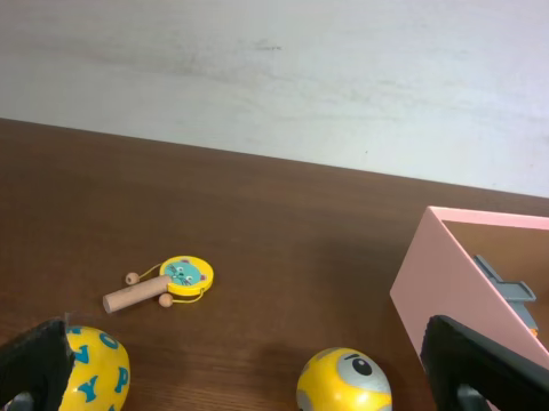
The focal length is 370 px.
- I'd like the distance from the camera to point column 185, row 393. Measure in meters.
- That's 0.252 m.
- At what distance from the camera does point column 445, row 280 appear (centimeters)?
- Estimated at 30.4 cm.
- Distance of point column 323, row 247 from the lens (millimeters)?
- Close to 429 mm.
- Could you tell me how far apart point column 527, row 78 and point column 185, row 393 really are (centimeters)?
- The distance is about 61.0 cm.
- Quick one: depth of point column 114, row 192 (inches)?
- Around 18.0 in.
